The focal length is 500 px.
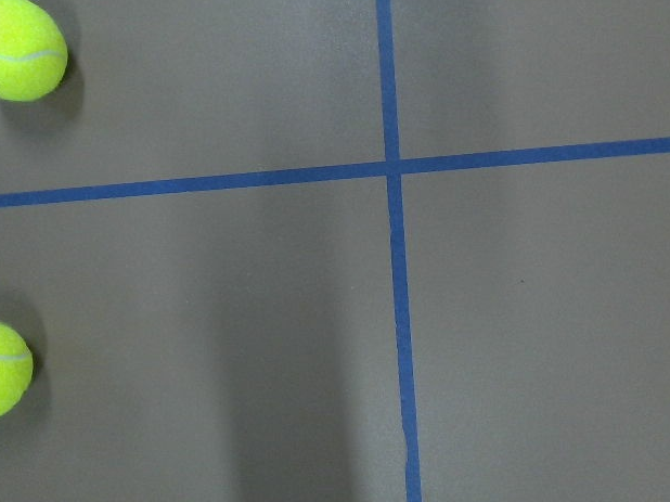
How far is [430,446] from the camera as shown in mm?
348

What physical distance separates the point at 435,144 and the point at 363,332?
14.0 cm

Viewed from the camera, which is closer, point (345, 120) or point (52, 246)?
point (345, 120)

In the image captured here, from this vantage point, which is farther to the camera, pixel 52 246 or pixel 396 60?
pixel 52 246

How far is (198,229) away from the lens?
364mm

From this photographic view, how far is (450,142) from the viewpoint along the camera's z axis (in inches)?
13.58

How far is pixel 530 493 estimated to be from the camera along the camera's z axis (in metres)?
0.341

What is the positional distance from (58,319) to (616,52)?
0.439 meters

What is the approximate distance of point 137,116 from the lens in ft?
1.207

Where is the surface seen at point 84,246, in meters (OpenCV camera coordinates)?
(-0.187, -0.003, 0.373)

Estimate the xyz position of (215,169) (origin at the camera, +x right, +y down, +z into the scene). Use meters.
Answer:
(-0.087, -0.059, 0.362)

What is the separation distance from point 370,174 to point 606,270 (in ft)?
0.564

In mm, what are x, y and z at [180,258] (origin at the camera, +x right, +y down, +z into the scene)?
(-113, 6, 365)

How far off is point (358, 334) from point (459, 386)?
0.255 feet

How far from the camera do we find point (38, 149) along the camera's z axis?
1.233ft

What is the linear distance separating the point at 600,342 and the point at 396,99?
0.707ft

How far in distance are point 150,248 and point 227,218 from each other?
6.2 cm

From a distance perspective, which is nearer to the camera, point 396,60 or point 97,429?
point 396,60

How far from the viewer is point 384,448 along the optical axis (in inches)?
13.82

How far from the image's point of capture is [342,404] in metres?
0.354

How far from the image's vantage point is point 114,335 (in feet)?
1.216
